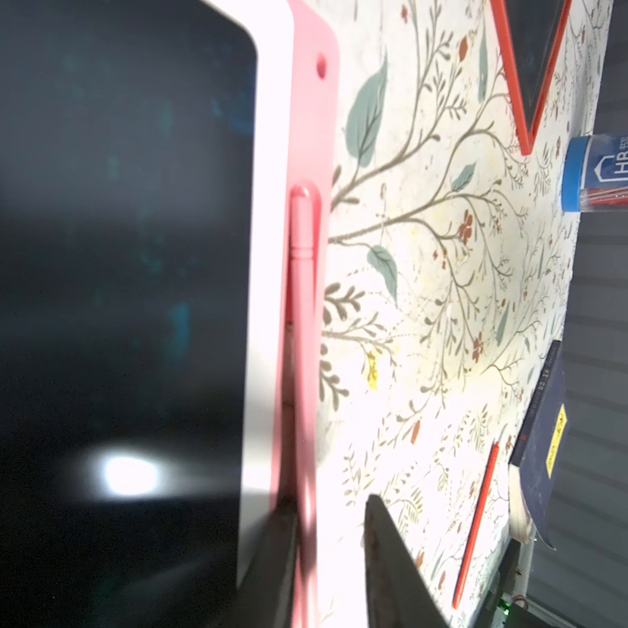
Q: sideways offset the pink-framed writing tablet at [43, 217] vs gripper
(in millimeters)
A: Left by 39 millimeters.
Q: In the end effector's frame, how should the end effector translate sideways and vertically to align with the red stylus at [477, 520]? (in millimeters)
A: Right by 111 millimeters; down by 160 millimeters.
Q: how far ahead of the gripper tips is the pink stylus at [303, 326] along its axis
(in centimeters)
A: ~1.3 centimeters.
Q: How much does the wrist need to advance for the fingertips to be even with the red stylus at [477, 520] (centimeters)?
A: ~10.7 centimeters.
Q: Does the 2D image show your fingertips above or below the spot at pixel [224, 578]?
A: Above.
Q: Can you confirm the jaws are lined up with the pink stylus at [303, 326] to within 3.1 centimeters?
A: No.
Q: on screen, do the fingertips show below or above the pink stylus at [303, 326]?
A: Below.
